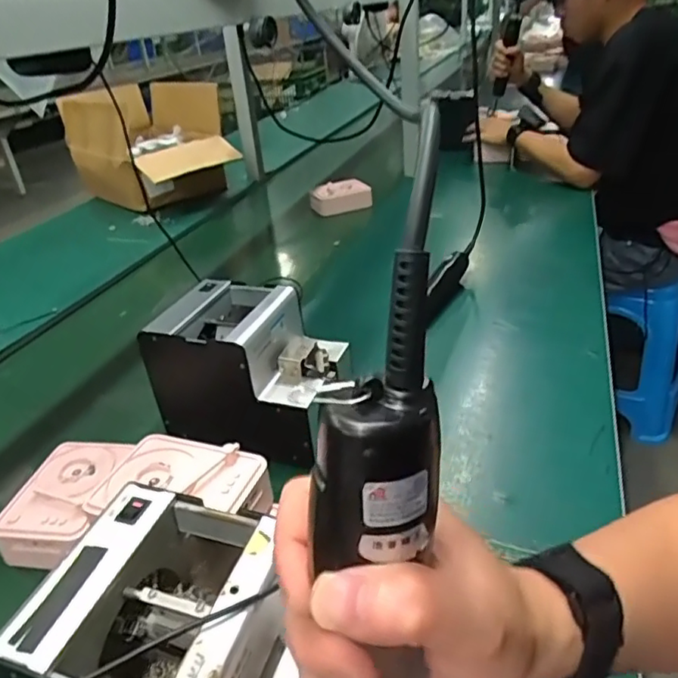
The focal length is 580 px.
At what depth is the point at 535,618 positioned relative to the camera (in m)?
0.227

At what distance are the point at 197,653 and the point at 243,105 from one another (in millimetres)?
1438

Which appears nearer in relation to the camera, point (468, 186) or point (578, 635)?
point (578, 635)

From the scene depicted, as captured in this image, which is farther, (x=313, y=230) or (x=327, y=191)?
(x=313, y=230)

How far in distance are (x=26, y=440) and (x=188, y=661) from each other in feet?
1.848

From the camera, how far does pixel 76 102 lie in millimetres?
1544

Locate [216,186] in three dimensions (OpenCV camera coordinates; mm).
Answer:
(-316, -395, 1513)

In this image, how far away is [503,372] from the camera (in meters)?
0.736

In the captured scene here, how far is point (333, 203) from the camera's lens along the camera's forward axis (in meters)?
1.323

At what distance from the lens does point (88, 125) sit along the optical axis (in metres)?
1.454

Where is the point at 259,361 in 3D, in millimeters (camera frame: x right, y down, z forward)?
(-79, 22, 583)

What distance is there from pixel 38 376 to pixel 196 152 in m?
0.743

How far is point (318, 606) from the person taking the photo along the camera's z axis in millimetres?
177

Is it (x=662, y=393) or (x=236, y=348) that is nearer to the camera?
(x=236, y=348)

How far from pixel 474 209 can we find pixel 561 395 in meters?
0.812

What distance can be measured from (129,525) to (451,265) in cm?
65.7

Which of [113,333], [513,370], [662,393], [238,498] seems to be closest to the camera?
[238,498]

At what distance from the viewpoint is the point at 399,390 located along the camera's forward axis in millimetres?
175

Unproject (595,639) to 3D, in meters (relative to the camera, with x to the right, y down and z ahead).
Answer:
(0.105, 0.124, 0.240)

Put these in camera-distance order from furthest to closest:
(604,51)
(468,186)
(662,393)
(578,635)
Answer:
(662,393) → (468,186) → (604,51) → (578,635)

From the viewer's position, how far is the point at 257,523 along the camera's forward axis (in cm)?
36.3

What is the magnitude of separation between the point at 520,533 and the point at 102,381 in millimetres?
556

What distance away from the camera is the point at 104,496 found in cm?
46.2
